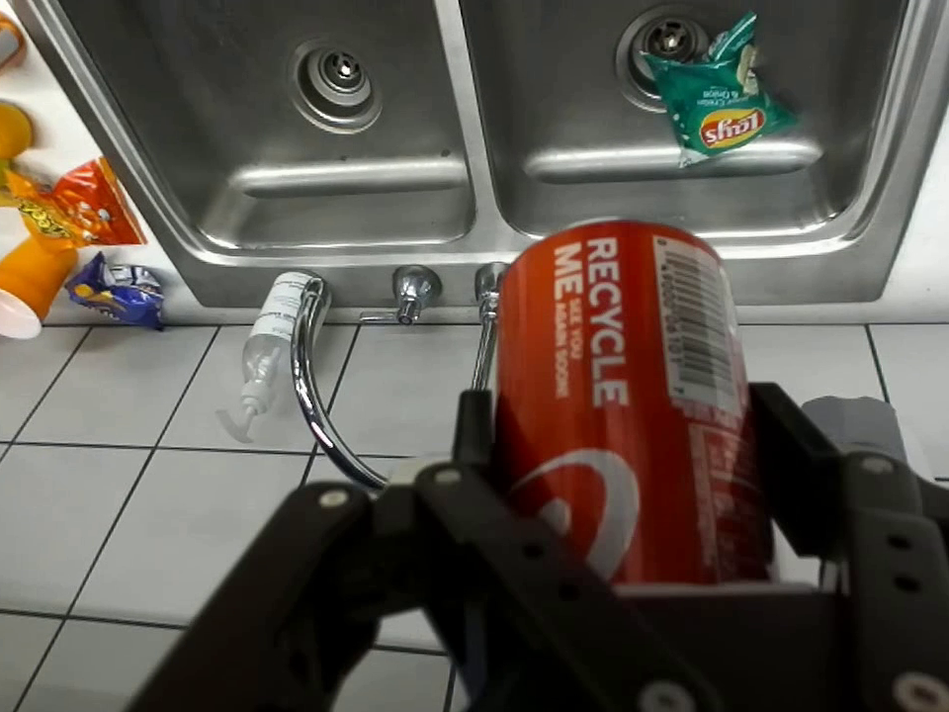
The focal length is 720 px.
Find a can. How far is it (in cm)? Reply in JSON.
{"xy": [626, 441], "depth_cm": 13.2}
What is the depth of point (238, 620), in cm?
8.9
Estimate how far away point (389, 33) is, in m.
0.780
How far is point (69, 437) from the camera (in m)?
0.887
